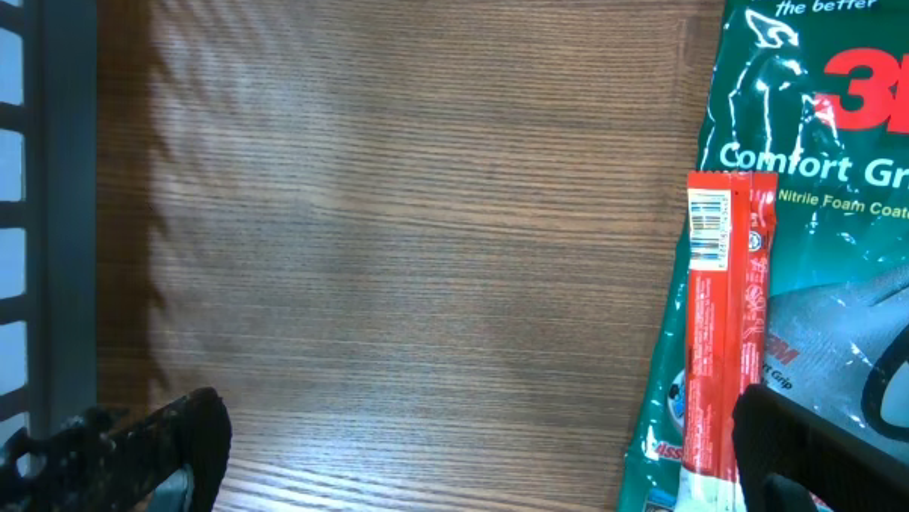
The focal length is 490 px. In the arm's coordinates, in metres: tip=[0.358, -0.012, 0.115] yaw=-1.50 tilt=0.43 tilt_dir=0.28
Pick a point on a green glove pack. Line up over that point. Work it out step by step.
Green glove pack: pixel (837, 98)
Spot straight below the gripper: (507, 307)
Error right in the picture ≈ 0.123 m
Error up in the picture ≈ 0.086 m
Picture right, in the arm's axes = (cos(yaw), sin(yaw)) = (cos(-1.50), sin(-1.50)) = (0.071, -0.997)
Picture up, in the arm's axes = (-sin(yaw), cos(yaw)) = (0.997, 0.071)
Move = error right × picture right + error up × picture up = 0.123 × (0.071, -0.997) + 0.086 × (0.997, 0.071) = (0.094, -0.117) m
Target = tip + move = (0.358, -0.012) + (0.094, -0.117) = (0.452, -0.129) m
Distance to move = √(0.094² + (-0.117)²) = 0.150 m
Already lined up (within 0.02 m)? 0.150 ≥ 0.02, so no
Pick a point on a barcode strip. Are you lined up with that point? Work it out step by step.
Barcode strip: pixel (710, 201)
Spot straight below the gripper: (507, 307)
Error right in the picture ≈ 0.081 m
Error up in the picture ≈ 0.047 m
Picture right, in the arm's axes = (cos(yaw), sin(yaw)) = (cos(-1.50), sin(-1.50)) = (0.071, -0.997)
Picture up, in the arm's axes = (-sin(yaw), cos(yaw)) = (0.997, 0.071)
Move = error right × picture right + error up × picture up = 0.081 × (0.071, -0.997) + 0.047 × (0.997, 0.071) = (0.053, -0.077) m
Target = tip + move = (0.358, -0.012) + (0.053, -0.077) = (0.411, -0.089) m
Distance to move = √(0.053² + (-0.077)²) = 0.093 m
Lined up (within 0.02 m)? 0.093 ≥ 0.02, so no
